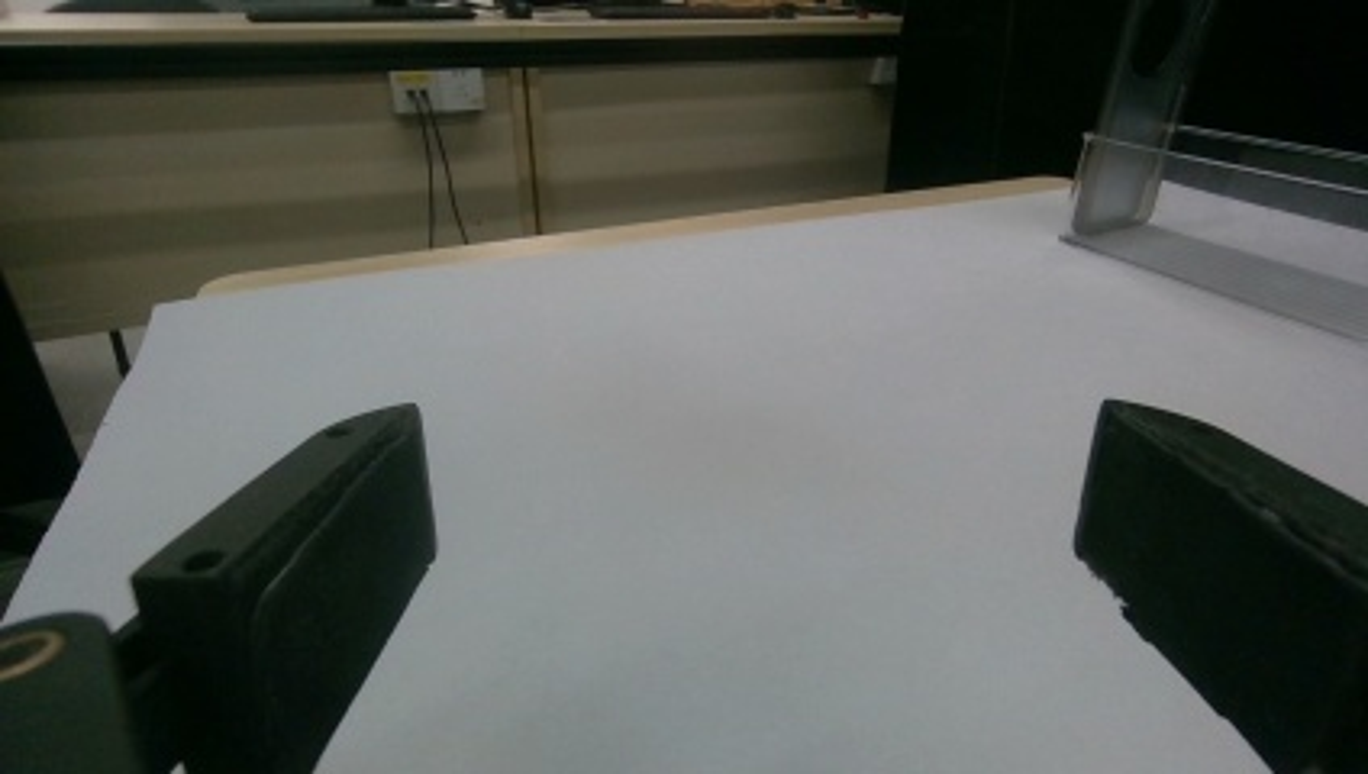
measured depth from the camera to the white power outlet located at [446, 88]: 1.337 m
